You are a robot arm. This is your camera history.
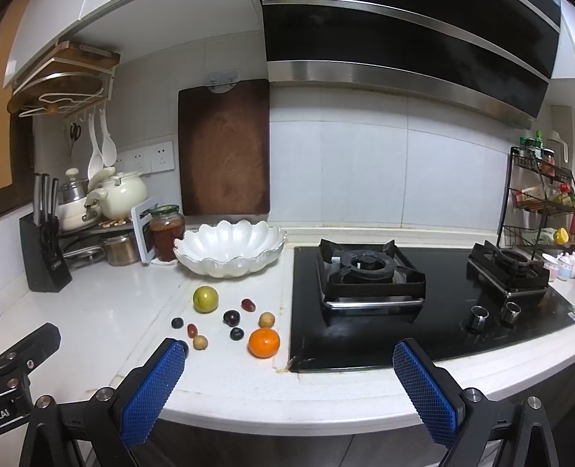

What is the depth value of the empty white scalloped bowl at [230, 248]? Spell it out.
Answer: Seven hundred ten millimetres.
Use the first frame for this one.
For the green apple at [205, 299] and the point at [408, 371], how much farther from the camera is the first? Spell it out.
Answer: Three hundred thirty-eight millimetres.
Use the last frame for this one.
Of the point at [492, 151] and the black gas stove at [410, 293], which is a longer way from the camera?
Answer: The point at [492, 151].
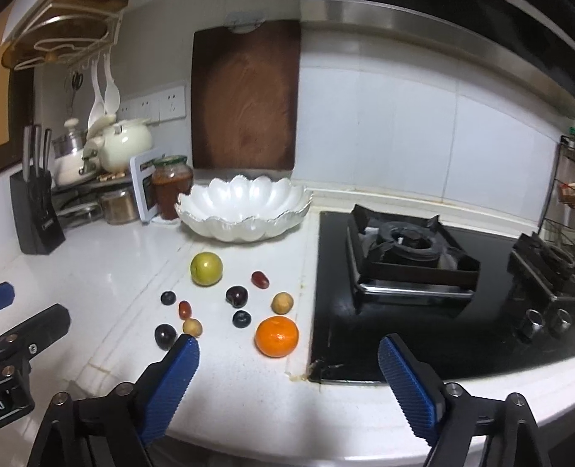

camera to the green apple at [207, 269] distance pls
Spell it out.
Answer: Three hundred thirty-seven millimetres.
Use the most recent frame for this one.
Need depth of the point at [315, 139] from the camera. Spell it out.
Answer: Five hundred ninety-eight millimetres.
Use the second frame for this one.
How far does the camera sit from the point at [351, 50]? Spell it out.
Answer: Four hundred eighty-one millimetres.
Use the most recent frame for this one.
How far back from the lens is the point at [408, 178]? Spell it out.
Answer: Six hundred four millimetres.
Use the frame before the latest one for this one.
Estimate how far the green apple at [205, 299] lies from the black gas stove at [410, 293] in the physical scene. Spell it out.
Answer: Three hundred seventy-six millimetres.
